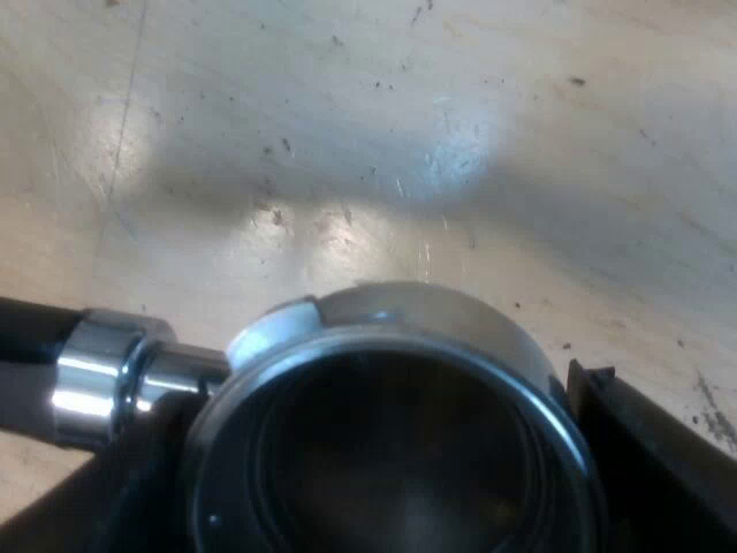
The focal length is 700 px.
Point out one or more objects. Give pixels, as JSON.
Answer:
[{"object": "shiny collar", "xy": [98, 369]}]

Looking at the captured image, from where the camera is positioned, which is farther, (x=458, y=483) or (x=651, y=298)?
(x=651, y=298)

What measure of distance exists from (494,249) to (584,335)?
4.1 centimetres

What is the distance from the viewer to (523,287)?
0.235 metres

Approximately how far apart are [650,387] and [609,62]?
0.343 ft

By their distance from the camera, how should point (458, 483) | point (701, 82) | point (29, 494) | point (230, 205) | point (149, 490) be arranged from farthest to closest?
1. point (29, 494)
2. point (230, 205)
3. point (701, 82)
4. point (458, 483)
5. point (149, 490)

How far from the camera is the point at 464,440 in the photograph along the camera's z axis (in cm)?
12.9

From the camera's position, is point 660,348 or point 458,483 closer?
point 458,483

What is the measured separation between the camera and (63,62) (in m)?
0.254

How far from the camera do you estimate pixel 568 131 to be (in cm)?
22.1

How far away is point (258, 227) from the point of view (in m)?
0.251

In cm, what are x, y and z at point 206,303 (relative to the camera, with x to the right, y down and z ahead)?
(-6.4, 0.5, 26.3)

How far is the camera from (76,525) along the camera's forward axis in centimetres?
7.3

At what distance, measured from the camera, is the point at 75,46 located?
251 millimetres

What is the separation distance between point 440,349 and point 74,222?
217mm

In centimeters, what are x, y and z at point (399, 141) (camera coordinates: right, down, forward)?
(0.7, -4.9, 23.3)

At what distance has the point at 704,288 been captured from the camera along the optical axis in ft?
0.730
